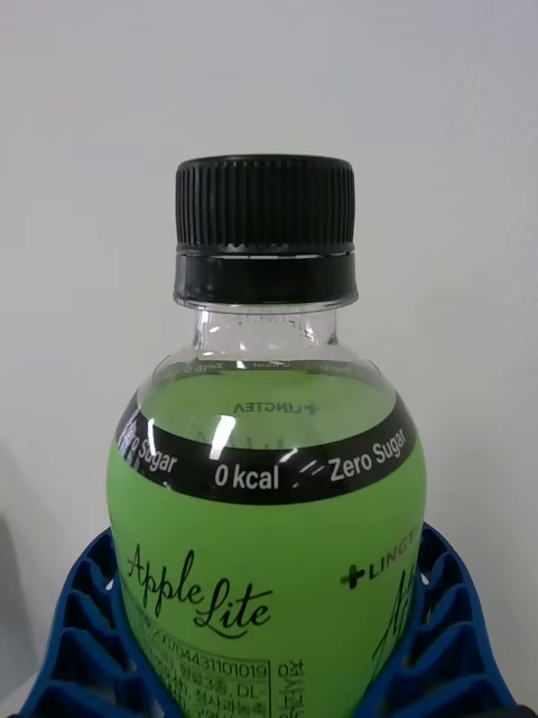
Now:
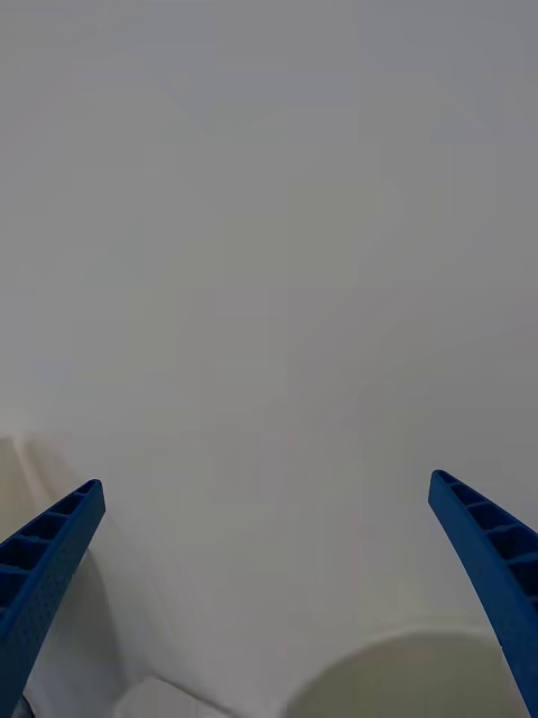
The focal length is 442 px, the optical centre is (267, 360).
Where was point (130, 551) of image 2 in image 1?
[49, 529]
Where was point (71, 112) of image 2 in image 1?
out of view
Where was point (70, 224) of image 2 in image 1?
out of view
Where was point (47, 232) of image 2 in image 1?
out of view
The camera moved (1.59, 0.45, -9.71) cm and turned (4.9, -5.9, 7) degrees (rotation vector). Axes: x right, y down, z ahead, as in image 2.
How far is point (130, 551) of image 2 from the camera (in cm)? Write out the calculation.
Same point in image 1: (49, 529)
Lens distortion: small
With the camera's turn undone = (49, 529) rotated by (-4.9, 5.9, -7) degrees = (120, 588)
Shift in y = 588 - 551 = 37 px
Pixels from centre = 588 - 360 = 228 px
Depth = (focal length * move down - pixels from centre * move ahead) / shift = (442 * 0.45 - 228 * (-9.71)) / 37 = (198.9 - (-2213.88)) / 37 = 2412.78 / 37 = 65.2 cm
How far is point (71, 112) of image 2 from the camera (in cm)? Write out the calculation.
Same point in image 1: out of view, so can't triangulate
Depth: about 40.5 cm
